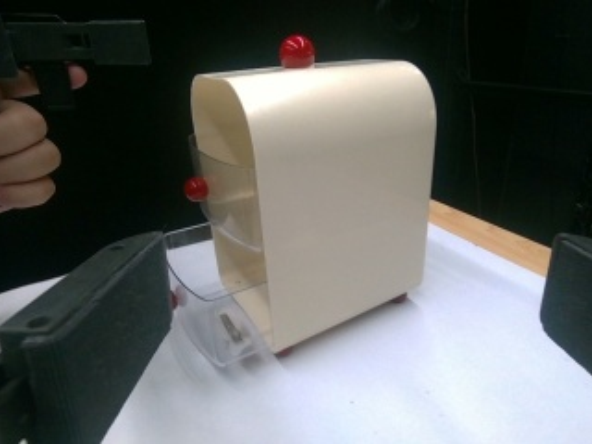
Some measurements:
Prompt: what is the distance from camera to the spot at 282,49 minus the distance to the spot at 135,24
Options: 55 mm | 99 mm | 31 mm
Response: 55 mm

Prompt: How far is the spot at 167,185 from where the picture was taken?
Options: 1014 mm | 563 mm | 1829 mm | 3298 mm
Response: 1014 mm

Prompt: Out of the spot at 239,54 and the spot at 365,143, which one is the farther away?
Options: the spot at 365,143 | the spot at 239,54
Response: the spot at 239,54

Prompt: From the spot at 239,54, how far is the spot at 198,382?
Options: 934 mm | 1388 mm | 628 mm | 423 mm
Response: 934 mm

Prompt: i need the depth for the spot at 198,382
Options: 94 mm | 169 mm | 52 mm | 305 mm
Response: 305 mm

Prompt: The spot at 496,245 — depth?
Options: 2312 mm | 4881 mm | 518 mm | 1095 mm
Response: 518 mm

